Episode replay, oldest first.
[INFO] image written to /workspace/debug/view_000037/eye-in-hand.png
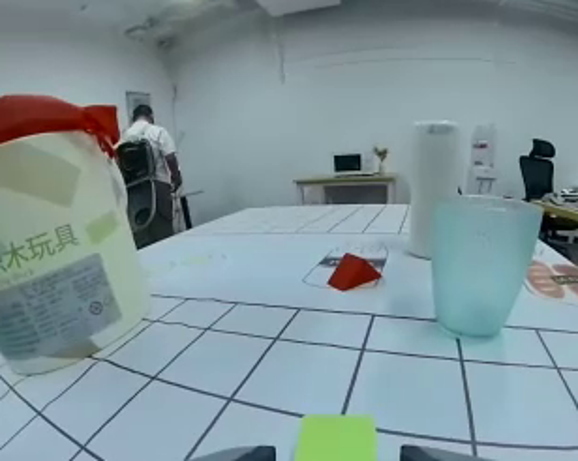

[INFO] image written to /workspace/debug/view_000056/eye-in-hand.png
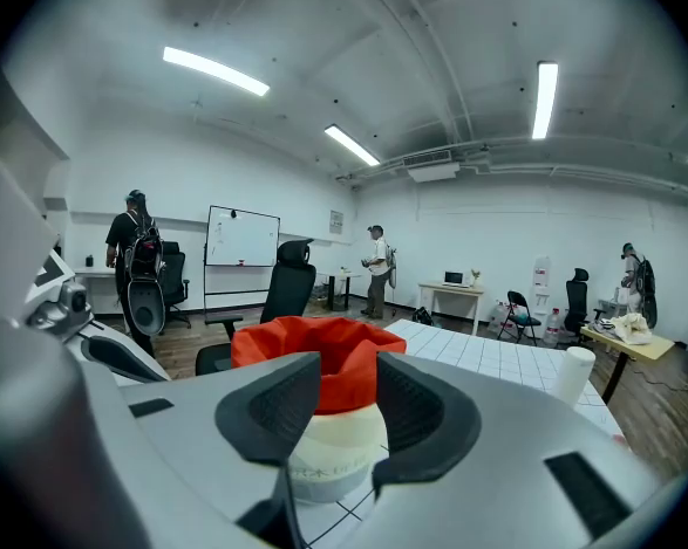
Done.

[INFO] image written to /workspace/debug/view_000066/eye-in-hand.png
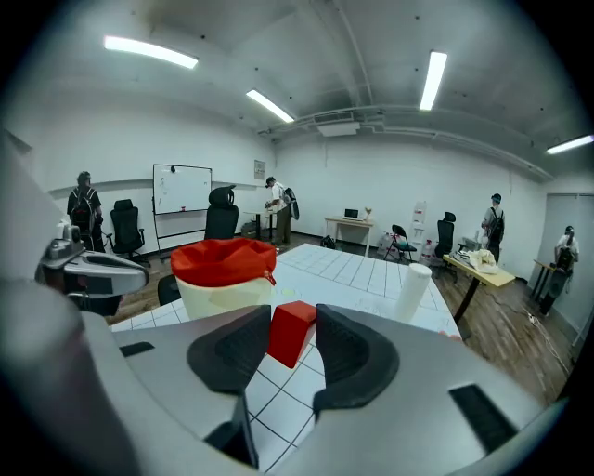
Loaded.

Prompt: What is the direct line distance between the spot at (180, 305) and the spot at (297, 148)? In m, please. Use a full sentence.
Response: distance from the spot at (180, 305) to the spot at (297, 148) is roughly 4.71 meters

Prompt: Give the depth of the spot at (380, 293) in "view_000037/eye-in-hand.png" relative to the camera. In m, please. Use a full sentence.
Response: The spot at (380, 293) in "view_000037/eye-in-hand.png" is at a depth of 0.27 meters.

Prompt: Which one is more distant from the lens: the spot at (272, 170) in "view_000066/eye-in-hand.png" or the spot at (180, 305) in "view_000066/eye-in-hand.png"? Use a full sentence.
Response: For the spot at (272, 170) in "view_000066/eye-in-hand.png" versus the spot at (180, 305) in "view_000066/eye-in-hand.png", the deeper object is the spot at (272, 170) in "view_000066/eye-in-hand.png".

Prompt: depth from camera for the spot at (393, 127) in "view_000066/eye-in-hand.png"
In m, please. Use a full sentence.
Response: The spot at (393, 127) in "view_000066/eye-in-hand.png" is at a depth of 2.15 meters.

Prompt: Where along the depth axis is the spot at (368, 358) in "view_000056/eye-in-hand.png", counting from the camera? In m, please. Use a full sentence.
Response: The camera is separated from the spot at (368, 358) in "view_000056/eye-in-hand.png" by 0.14 meters.

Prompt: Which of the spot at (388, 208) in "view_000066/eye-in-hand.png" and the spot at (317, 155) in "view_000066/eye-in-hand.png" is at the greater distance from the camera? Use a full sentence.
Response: When the spot at (388, 208) in "view_000066/eye-in-hand.png" and the spot at (317, 155) in "view_000066/eye-in-hand.png" are compared by camera distance, the farther is the spot at (317, 155) in "view_000066/eye-in-hand.png".

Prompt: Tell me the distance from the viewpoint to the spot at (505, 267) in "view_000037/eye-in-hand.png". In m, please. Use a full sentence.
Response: Along the camera's viewing axis, the spot at (505, 267) in "view_000037/eye-in-hand.png" is 0.15 meters out.

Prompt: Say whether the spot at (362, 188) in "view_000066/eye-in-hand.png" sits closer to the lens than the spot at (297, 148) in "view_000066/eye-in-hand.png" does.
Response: Yes

